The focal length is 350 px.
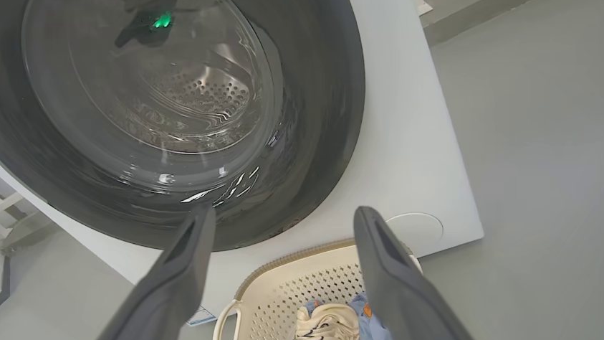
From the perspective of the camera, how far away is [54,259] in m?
1.45

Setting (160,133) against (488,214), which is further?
(488,214)

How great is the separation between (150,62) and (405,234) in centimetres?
44.1

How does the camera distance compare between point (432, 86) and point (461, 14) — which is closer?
point (432, 86)

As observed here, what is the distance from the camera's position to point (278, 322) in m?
0.60

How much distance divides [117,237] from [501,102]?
834mm

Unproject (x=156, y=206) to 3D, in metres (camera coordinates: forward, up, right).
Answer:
(0.497, -0.053, -0.214)

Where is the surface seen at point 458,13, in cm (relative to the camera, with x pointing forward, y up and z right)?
(114.5, 48.4, 48.1)

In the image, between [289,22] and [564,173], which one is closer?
[289,22]

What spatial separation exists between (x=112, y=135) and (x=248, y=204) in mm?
219

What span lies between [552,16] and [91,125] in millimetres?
1147

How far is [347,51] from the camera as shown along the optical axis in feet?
1.12

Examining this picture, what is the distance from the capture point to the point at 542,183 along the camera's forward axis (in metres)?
0.63

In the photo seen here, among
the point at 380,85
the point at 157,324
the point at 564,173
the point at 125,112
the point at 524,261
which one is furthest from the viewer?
the point at 564,173

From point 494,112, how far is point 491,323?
494mm

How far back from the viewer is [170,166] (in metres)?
0.51

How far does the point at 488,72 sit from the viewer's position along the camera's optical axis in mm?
944

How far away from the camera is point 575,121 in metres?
0.69

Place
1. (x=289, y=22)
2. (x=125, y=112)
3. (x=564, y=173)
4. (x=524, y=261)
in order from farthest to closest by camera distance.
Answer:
1. (x=564, y=173)
2. (x=524, y=261)
3. (x=125, y=112)
4. (x=289, y=22)

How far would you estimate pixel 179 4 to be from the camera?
0.37 m

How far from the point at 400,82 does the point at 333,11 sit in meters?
0.13

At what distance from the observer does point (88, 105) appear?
44.9 centimetres

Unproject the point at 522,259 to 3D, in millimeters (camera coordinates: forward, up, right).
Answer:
(544, -134, 330)
